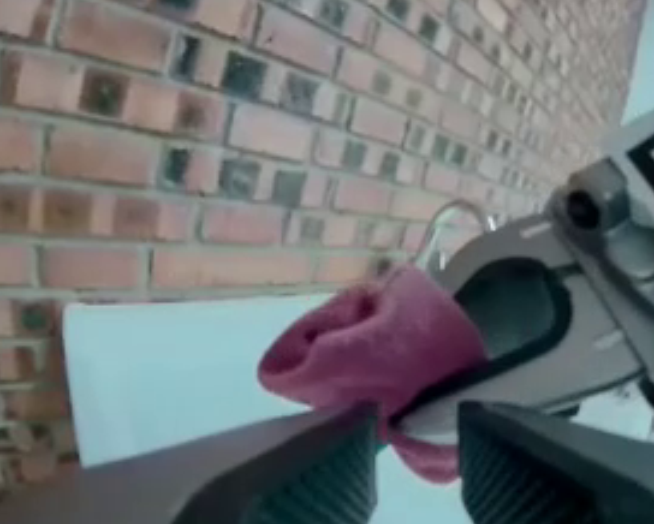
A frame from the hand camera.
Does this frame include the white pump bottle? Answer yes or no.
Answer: No.
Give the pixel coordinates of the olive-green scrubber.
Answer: No olive-green scrubber in view, so I can't say.
